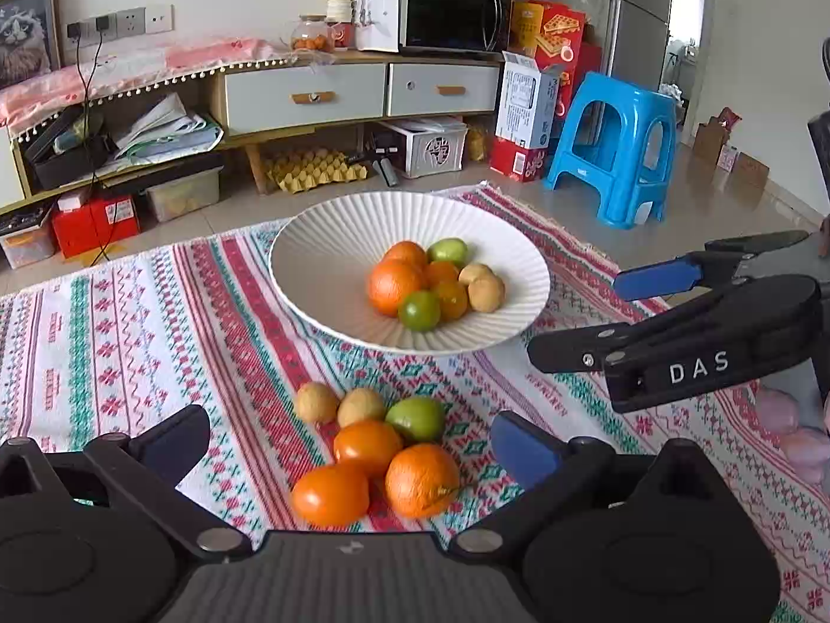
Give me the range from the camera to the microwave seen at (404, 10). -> The camera sees the microwave seen at (404, 10) at a depth of 102.7 centimetres.
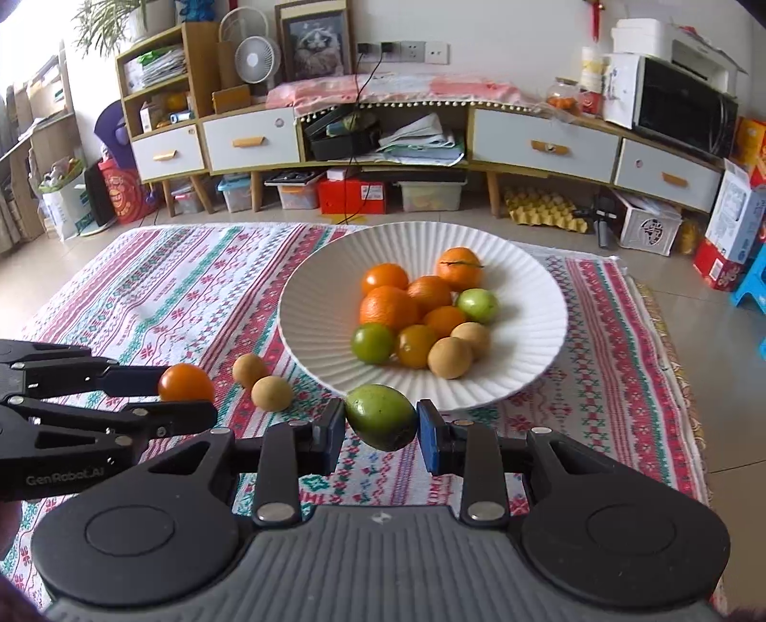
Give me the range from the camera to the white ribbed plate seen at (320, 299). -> The camera sees the white ribbed plate seen at (320, 299) at a depth of 27.8 centimetres.
